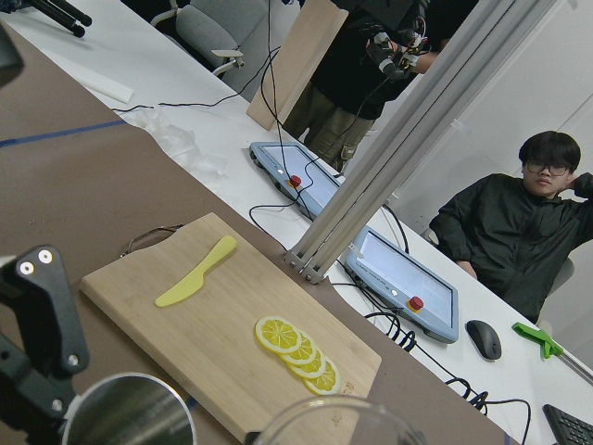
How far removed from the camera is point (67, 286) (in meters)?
0.193

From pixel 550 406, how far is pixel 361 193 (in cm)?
76.0

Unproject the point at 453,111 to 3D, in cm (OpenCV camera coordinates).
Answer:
(18.8, -13.2, 51.6)

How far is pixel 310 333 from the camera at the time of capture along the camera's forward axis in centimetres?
56.6

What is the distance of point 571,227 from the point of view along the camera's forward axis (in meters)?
1.632

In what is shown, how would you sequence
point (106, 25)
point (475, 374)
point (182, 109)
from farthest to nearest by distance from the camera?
point (106, 25), point (182, 109), point (475, 374)

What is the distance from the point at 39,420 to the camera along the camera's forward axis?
0.168 m

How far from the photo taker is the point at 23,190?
51.4 cm

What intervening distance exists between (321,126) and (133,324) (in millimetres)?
1307

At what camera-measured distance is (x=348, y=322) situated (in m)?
0.644

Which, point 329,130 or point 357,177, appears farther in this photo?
point 329,130

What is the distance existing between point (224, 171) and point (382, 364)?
571mm

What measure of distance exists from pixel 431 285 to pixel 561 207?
3.104 feet

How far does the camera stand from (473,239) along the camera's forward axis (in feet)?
5.489

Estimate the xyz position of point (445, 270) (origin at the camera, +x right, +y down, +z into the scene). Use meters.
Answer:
(0.421, 0.141, 1.223)

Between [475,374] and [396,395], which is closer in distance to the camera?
[396,395]

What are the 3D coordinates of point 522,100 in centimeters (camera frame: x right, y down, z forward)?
(113.6, -60.9, 216.5)

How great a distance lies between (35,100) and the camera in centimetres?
65.2

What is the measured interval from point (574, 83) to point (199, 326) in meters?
2.274

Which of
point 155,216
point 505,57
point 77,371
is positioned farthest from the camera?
point 155,216

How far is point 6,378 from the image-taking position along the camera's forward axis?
15.7 centimetres

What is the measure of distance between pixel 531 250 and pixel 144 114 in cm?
143.4

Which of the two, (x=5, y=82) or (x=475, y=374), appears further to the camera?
(x=475, y=374)
